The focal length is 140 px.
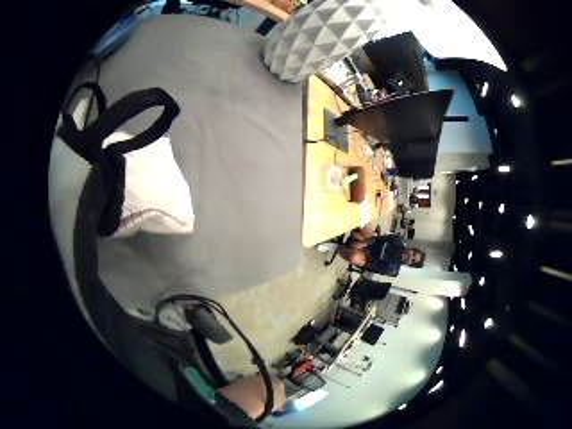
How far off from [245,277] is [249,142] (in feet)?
1.034

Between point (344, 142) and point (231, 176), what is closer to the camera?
point (231, 176)

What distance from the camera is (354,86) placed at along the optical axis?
0.804m

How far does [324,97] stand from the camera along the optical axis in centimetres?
60.7

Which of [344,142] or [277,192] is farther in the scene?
[344,142]

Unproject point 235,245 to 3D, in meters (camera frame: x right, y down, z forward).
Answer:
(-0.114, 0.107, 0.273)

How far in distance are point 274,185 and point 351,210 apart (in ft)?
1.977

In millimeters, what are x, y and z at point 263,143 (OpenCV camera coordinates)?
(-61, -126, 321)

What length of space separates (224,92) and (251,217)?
295 millimetres

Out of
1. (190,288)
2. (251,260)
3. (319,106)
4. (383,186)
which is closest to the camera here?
(190,288)

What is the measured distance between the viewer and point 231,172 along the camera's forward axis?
0.889 ft

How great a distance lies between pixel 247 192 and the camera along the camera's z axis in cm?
29.6

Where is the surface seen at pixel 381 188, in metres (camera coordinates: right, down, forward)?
(0.950, -0.071, 1.248)

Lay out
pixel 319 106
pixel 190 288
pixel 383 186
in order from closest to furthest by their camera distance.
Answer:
pixel 190 288
pixel 319 106
pixel 383 186

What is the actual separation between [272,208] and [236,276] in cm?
18.1

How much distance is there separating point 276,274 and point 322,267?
187.4cm

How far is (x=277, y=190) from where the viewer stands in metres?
0.350

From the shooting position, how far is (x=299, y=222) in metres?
0.398

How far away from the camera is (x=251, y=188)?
30.1cm

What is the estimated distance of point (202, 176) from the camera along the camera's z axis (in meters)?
0.233

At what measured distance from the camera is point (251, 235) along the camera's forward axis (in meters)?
0.300

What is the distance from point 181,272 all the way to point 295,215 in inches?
12.15
